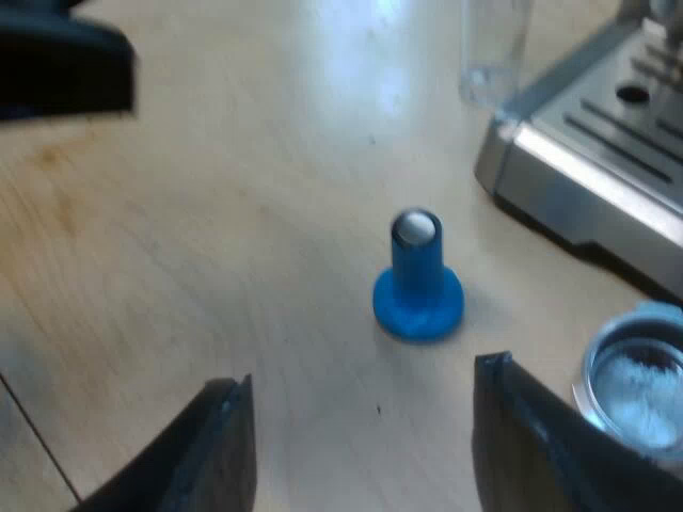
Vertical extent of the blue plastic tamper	7.0 centimetres
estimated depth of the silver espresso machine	34.6 centimetres
